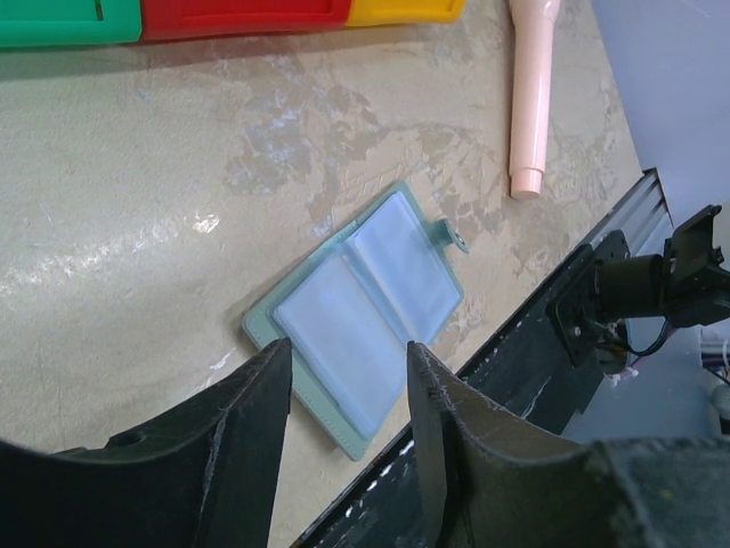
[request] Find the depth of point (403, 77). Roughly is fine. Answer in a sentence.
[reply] The range from the camera to point (403, 77) is 33 centimeters.
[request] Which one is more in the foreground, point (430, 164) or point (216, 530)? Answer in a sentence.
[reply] In the comparison between point (430, 164) and point (216, 530), the closer to the camera is point (216, 530).
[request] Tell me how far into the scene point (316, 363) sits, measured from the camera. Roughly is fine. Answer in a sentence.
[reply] Point (316, 363) sits 24 centimeters from the camera.
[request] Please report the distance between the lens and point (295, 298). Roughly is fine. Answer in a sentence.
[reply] The range from the camera to point (295, 298) is 23 centimeters.
